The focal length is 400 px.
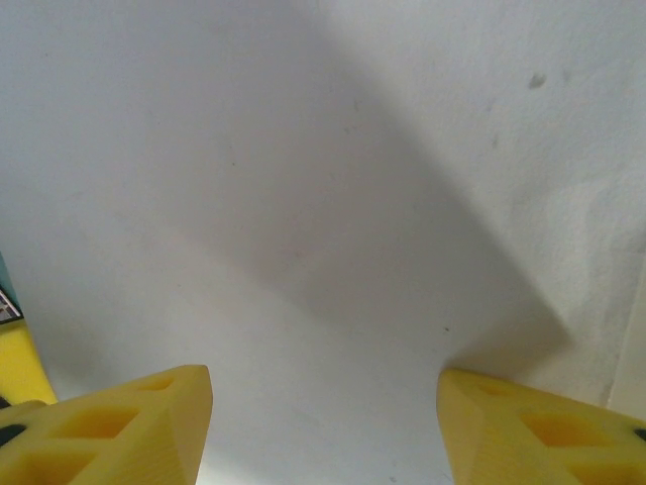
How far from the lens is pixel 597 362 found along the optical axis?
69mm

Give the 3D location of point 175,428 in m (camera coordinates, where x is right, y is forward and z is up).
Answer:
(-0.027, 0.073, -0.035)

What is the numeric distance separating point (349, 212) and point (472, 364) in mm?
42

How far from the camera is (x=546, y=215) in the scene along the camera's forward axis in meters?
0.06

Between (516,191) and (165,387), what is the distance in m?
0.07

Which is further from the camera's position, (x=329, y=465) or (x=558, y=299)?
(x=329, y=465)

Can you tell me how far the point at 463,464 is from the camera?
7.9 centimetres

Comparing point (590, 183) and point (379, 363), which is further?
point (379, 363)

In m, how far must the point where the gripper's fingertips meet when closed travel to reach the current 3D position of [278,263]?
0.03

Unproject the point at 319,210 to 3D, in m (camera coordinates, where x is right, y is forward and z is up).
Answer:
(0.000, 0.086, 0.007)

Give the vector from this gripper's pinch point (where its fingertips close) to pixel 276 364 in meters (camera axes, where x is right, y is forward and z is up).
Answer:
(-0.016, 0.033, -0.005)

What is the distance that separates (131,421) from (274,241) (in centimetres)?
4.9

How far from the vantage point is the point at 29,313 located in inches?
10.44

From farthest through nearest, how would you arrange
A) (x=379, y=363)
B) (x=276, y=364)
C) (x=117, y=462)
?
1. (x=276, y=364)
2. (x=379, y=363)
3. (x=117, y=462)

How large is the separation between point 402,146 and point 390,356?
0.05 m

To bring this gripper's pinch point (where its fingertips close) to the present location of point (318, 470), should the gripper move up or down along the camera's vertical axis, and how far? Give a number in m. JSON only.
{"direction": "down", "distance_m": 0.051}

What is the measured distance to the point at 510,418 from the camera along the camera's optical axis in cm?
6.7

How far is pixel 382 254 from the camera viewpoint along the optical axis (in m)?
0.08

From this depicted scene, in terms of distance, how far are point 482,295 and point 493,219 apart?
0.02m

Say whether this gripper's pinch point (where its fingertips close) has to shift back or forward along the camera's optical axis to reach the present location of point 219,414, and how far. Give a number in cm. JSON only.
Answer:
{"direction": "forward", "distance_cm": 7.7}

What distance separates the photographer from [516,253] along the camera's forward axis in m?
0.07

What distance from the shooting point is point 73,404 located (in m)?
0.07

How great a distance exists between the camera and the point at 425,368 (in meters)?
0.09

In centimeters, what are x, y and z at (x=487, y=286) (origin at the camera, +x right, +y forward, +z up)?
(3.1, 7.3, -0.8)

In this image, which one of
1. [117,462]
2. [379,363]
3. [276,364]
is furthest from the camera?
[276,364]

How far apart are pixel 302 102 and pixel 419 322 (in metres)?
0.05

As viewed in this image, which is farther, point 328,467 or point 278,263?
point 328,467
